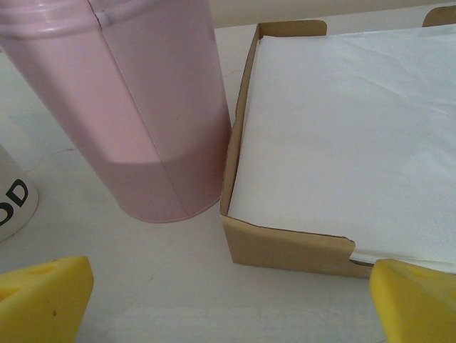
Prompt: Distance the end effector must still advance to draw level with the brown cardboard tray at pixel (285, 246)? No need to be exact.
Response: Looks like 0.04 m.

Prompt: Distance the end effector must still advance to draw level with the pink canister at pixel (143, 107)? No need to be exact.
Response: Looks like 0.06 m.

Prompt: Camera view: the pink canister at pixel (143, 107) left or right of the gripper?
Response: The answer is left.

